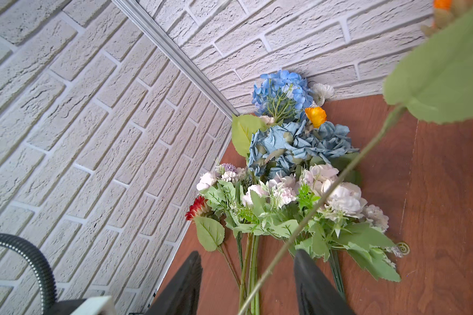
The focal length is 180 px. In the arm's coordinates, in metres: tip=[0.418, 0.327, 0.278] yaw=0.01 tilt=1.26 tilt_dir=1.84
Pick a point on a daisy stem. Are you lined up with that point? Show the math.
Daisy stem: pixel (321, 206)
Going straight down, the gripper lands at: (363, 296)
Error right in the image ≈ 0.012 m, after correcting for the viewing angle (in raw pixels, the point is left of the landing spot)
Error up in the image ≈ 0.075 m
Image right, in the arm's axes = (cos(yaw), sin(yaw)) = (cos(0.01), sin(0.01)) = (1.000, 0.010)
Image up, in the arm's axes = (-sin(yaw), cos(yaw)) = (-0.010, 1.000)
Move = error right × image right + error up × image up = 0.012 × (1.000, 0.010) + 0.075 × (-0.010, 1.000) = (0.011, 0.075) m
Target = tip + move = (0.418, 0.327) + (0.011, 0.075) = (0.429, 0.402) m
Length of the move = √(0.011² + 0.075²) = 0.076 m
Lined up (within 0.02 m)? 0.076 ≥ 0.02, so no
